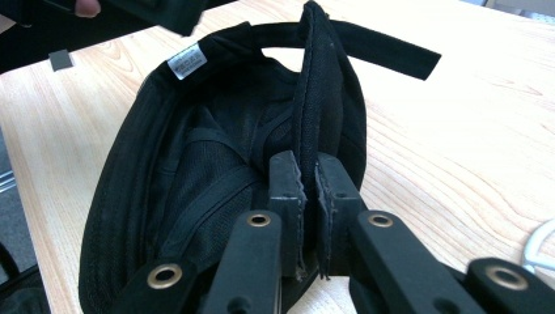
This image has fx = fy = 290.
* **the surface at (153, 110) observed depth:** 8 inches
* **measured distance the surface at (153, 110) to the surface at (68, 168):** 4 inches
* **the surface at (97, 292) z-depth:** 5 inches
